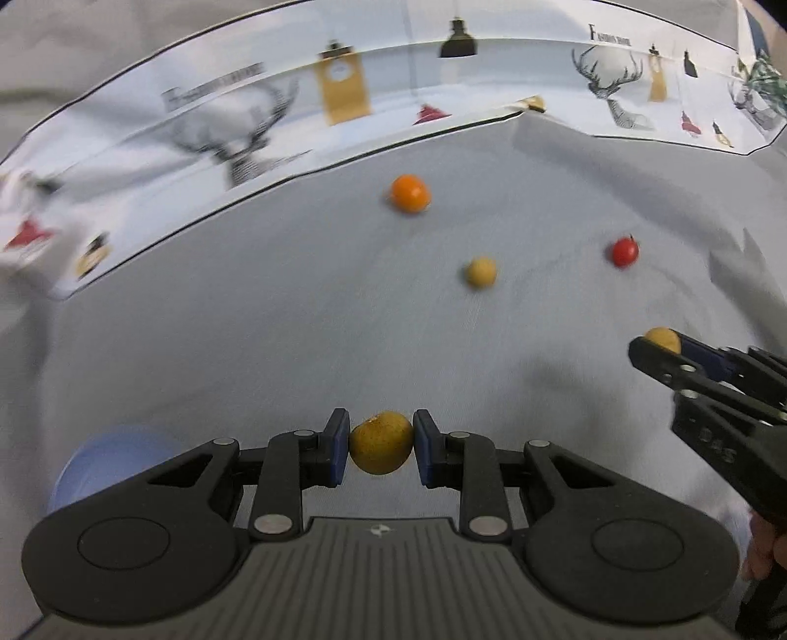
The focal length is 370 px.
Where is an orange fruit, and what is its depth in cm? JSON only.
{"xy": [411, 193], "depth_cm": 34.0}
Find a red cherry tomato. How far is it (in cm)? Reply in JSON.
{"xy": [625, 252], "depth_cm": 31.6}
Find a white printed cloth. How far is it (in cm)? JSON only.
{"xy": [295, 113], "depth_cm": 41.3}
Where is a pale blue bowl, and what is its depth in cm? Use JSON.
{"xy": [106, 461], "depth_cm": 22.6}
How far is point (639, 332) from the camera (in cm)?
28.8
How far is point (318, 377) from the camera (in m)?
0.283
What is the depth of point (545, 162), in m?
0.386
